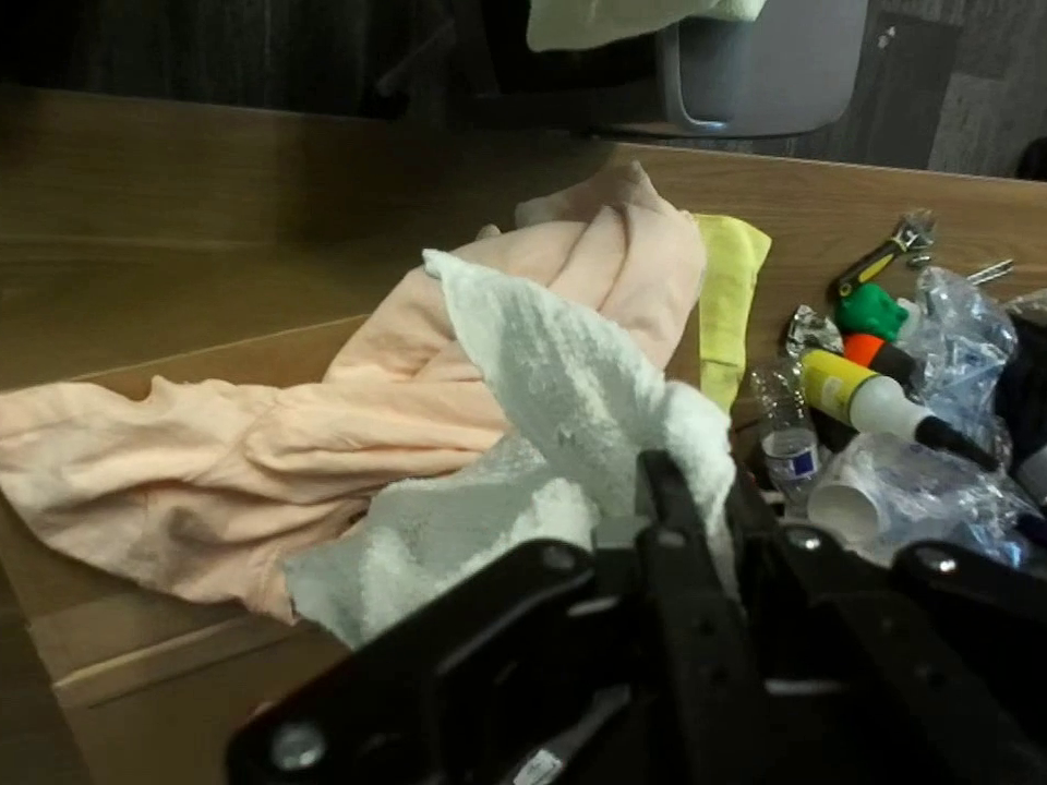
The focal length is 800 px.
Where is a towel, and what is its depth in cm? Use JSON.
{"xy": [734, 241], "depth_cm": 84.9}
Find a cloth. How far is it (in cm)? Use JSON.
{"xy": [187, 483], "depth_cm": 44.0}
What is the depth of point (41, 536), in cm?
43.6
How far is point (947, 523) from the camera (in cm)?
99.5
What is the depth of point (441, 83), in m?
1.351
